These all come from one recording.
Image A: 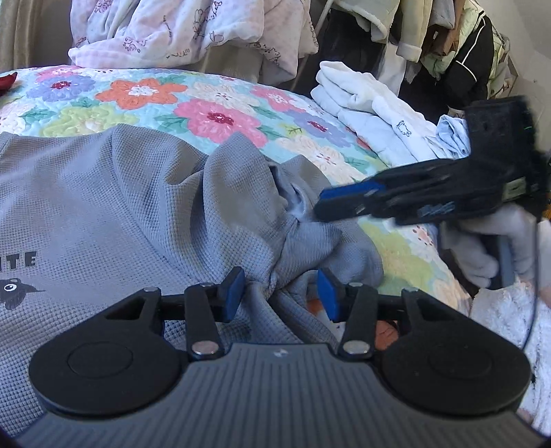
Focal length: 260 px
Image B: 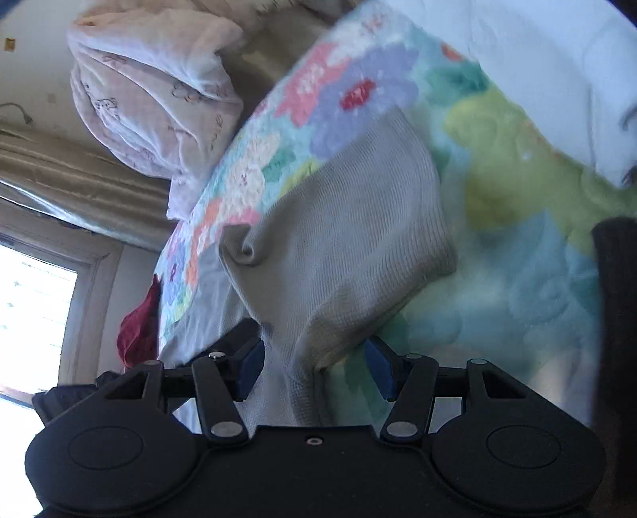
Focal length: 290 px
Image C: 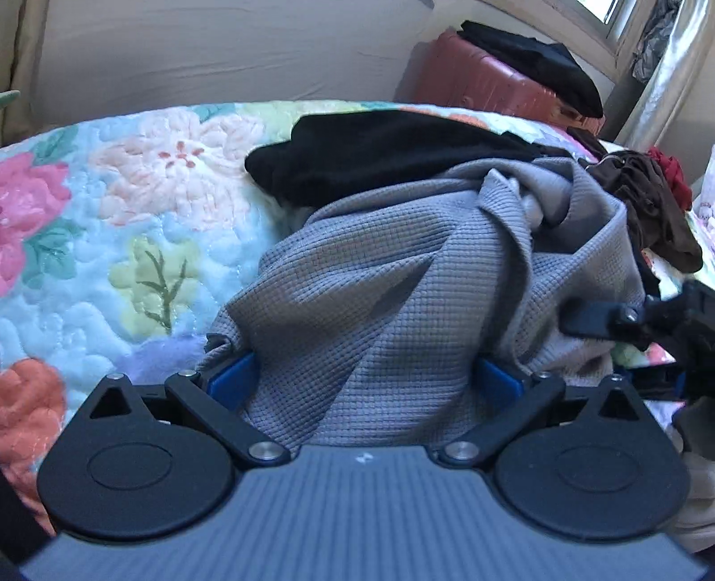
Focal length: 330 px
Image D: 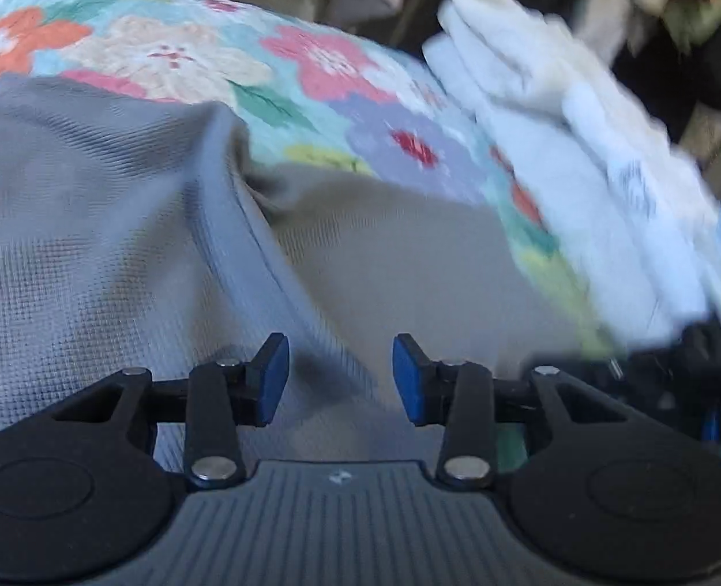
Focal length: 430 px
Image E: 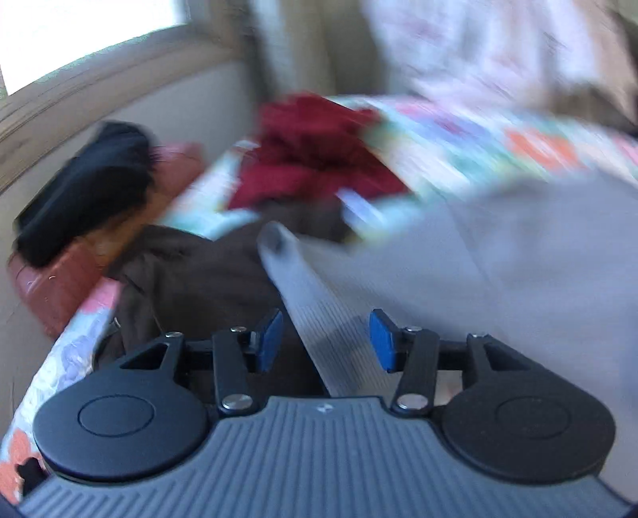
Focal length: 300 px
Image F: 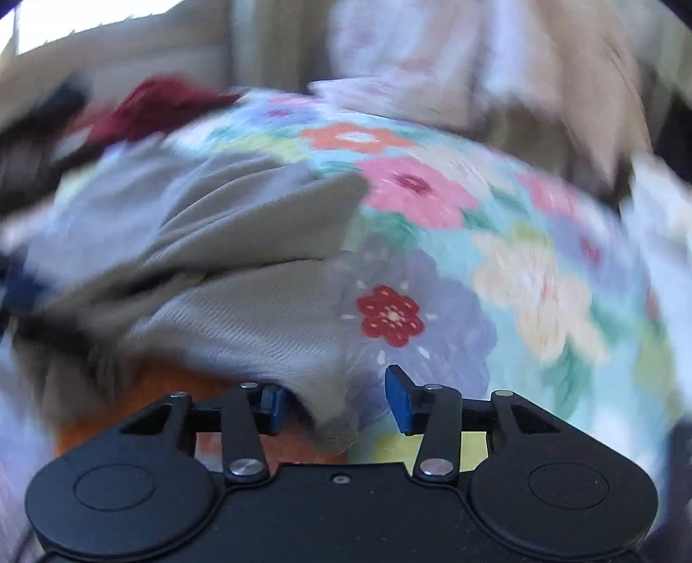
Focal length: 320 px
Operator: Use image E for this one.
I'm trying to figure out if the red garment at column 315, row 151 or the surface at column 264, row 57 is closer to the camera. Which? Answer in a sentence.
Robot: The red garment at column 315, row 151 is closest.
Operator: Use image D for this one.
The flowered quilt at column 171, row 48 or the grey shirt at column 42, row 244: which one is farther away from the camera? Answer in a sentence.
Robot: It's the flowered quilt.
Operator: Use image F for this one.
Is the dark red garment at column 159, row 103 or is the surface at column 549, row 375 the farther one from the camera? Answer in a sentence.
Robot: The dark red garment at column 159, row 103 is more distant.
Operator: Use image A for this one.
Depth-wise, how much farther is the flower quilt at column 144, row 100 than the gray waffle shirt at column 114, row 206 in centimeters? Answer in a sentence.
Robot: The flower quilt at column 144, row 100 is farther by 19.8 centimeters.
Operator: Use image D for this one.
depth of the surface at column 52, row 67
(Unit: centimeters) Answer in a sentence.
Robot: It's about 21.3 centimeters away.
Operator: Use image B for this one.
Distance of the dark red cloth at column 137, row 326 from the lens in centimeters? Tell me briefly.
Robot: Looks like 67.9 centimeters.
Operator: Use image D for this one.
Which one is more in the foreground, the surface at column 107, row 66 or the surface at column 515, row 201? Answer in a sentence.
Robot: That would be the surface at column 107, row 66.
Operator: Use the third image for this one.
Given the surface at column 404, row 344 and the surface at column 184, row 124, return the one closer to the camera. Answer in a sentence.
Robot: The surface at column 404, row 344 is nearer.
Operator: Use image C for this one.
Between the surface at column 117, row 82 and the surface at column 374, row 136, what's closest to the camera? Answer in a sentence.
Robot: That's the surface at column 374, row 136.
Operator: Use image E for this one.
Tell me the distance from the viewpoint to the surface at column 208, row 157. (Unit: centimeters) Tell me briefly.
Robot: 89.4 centimeters or so.
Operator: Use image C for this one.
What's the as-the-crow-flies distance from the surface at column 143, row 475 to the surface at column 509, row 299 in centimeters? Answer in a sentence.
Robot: It comes to 12.8 centimeters.
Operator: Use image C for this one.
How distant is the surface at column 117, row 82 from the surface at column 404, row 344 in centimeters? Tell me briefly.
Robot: roughly 66.5 centimeters
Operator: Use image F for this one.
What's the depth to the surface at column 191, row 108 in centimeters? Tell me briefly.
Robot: Around 50.5 centimeters.
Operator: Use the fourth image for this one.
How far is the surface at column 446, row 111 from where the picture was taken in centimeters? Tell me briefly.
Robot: Somewhere near 45.0 centimeters.
